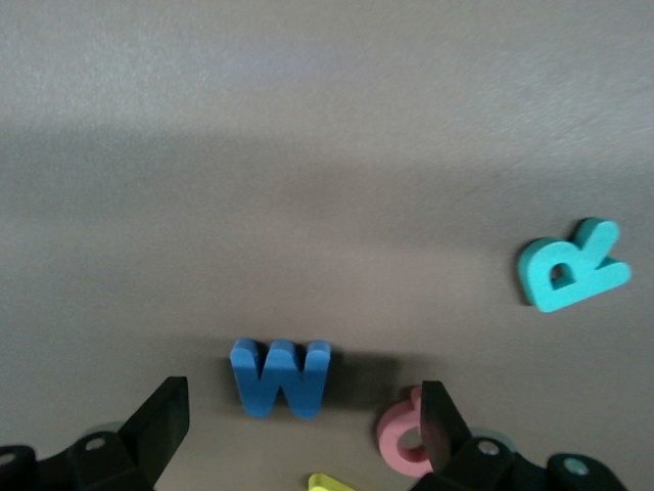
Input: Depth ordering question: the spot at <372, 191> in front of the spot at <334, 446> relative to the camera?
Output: yes
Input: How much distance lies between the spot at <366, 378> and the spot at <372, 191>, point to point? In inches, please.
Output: approx. 3 inches
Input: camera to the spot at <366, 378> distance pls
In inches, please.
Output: approx. 6 inches
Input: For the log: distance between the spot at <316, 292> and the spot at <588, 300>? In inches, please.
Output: approx. 4 inches
